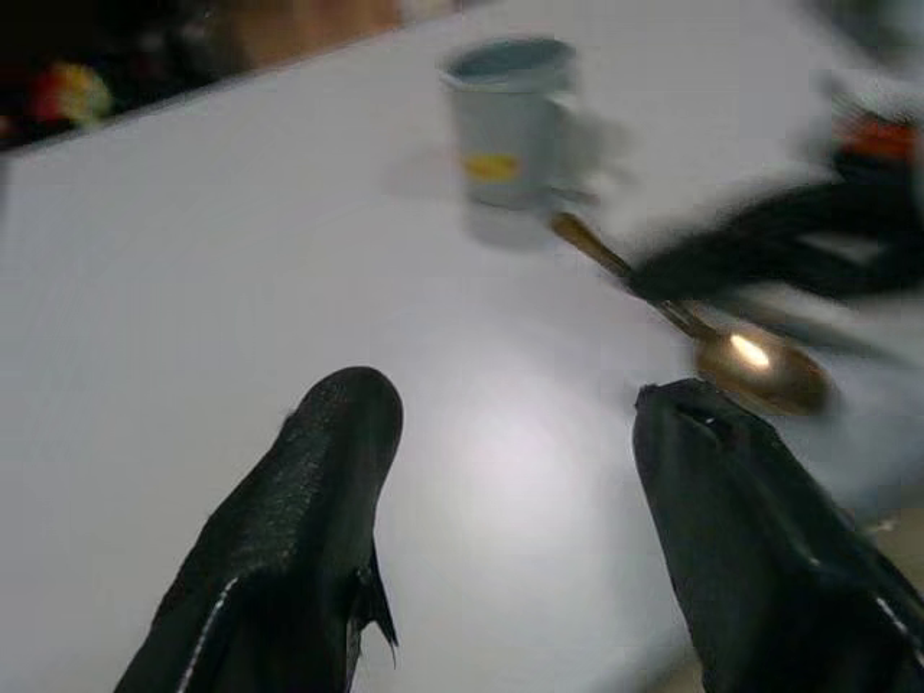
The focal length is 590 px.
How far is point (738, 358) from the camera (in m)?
0.24
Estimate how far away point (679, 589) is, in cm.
8.7
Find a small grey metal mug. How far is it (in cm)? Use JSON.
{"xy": [511, 85], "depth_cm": 31.1}
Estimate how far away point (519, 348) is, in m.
0.29
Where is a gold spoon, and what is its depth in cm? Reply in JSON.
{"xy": [755, 367], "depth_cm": 23.3}
